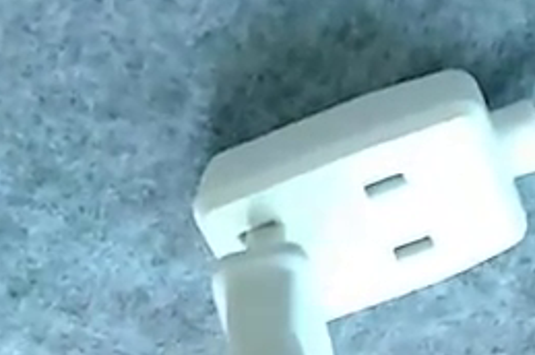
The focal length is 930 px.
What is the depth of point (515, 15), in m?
0.14
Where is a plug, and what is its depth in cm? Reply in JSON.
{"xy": [391, 182], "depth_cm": 14.0}
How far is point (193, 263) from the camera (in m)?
0.17
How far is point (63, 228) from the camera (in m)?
0.16
